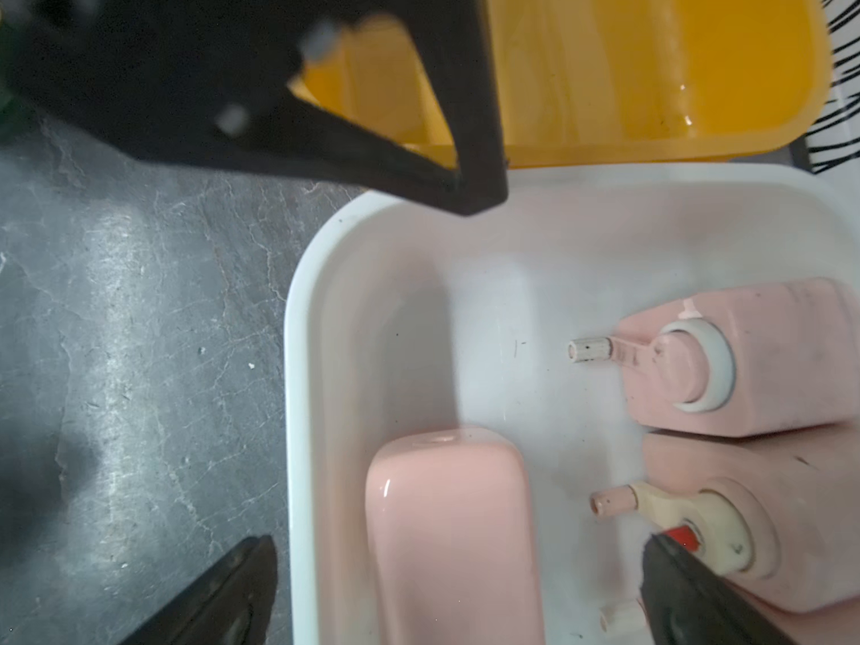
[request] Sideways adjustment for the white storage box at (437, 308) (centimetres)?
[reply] Left by 1.3 cm
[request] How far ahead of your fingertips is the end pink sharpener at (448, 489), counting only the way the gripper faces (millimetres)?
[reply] 24 mm
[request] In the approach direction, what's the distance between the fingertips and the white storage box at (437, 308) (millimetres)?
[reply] 126 mm
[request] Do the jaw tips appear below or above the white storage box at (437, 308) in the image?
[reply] Below
